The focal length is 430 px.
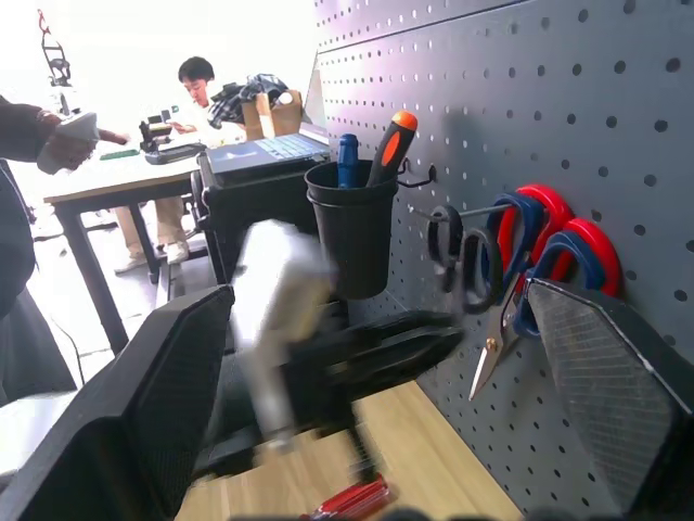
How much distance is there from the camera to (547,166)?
0.794ft

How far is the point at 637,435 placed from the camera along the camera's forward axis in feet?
0.223

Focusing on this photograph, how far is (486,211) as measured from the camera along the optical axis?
28.8cm

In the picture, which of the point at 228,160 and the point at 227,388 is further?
the point at 228,160

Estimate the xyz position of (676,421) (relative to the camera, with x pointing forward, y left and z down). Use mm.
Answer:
(62, -49, 24)

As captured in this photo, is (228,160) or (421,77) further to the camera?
(228,160)

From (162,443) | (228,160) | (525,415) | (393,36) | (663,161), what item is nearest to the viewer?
(162,443)

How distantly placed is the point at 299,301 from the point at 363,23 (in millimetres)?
366

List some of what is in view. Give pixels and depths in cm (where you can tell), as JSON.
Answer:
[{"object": "red-handled screwdriver", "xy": [352, 498], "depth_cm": 36.9}, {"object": "person", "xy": [195, 81]}]

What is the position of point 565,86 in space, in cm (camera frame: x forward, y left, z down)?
(22.0, -11.6, -9.0)

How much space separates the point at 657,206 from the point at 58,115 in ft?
2.809

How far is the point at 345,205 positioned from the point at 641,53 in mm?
227

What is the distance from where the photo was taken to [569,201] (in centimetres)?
23.2

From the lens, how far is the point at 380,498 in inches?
14.79

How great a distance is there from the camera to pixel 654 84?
0.177 m

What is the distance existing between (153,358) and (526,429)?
1.069 ft

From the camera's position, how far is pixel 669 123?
175 millimetres

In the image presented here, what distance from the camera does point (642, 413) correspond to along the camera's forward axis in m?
0.067
